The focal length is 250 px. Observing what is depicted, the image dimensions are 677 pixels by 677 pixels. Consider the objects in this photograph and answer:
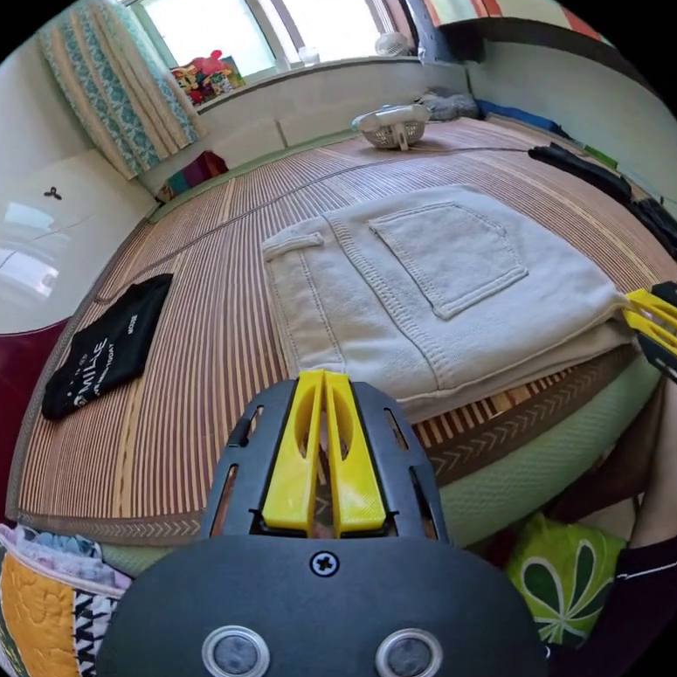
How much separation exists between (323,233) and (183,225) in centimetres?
102.0

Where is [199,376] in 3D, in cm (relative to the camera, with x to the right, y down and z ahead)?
(-22.3, 5.7, 35.4)

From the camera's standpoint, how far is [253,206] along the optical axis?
2.688 ft

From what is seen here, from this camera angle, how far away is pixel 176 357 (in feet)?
1.31

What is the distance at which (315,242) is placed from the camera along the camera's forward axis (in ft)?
1.10

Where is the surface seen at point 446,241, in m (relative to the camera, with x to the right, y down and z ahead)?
(0.153, -0.140, 0.323)

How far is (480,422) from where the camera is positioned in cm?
24.4

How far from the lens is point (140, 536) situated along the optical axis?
195 millimetres

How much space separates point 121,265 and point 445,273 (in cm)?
144.9

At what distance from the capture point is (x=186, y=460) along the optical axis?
0.880ft

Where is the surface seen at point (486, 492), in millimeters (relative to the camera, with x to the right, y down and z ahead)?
(168, 160, 209)

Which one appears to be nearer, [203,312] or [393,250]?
[393,250]

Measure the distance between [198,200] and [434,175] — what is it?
1.32m

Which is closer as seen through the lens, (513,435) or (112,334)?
(513,435)

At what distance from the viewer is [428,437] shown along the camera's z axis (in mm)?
245

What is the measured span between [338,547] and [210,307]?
508 millimetres

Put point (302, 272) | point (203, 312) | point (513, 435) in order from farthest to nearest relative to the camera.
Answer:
point (203, 312), point (302, 272), point (513, 435)

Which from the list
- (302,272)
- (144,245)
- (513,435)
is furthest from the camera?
(144,245)

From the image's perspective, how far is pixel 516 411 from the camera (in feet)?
0.79

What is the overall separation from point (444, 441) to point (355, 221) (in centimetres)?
32.0

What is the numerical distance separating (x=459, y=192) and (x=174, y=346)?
2.039 feet

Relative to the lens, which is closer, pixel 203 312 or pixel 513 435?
pixel 513 435

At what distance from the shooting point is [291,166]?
109.6 cm
